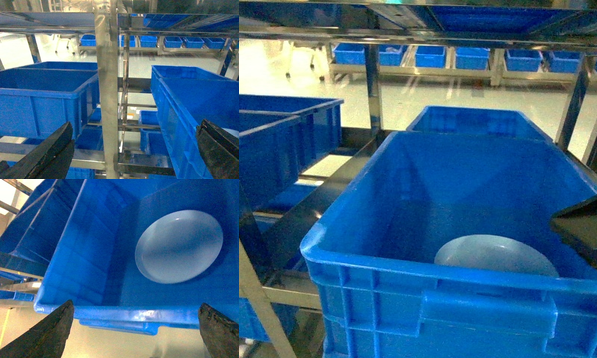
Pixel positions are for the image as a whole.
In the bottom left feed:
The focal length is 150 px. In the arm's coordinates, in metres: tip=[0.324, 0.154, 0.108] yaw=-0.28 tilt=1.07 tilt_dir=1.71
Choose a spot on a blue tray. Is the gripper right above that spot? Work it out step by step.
Blue tray: pixel (149, 294)
Spot straight below the gripper: (164, 314)
Offset right in the image ≈ -0.096 m
Offset up in the image ≈ 0.067 m
Image right, in the arm's axes = (cos(yaw), sin(yaw)) = (cos(-0.28), sin(-0.28)) = (0.961, -0.276)
Image up, in the arm's axes = (-sin(yaw), cos(yaw)) = (0.276, 0.961)
Move = offset right × image right + offset up × image up = -0.096 × (0.961, -0.276) + 0.067 × (0.276, 0.961) = (-0.074, 0.091) m
Target = tip + move = (0.324, 0.154) + (-0.074, 0.091) = (0.250, 0.245) m
Distance to move = √((-0.074)² + 0.091²) = 0.117 m
Lined up (within 0.02 m)? 0.117 ≥ 0.02, so no
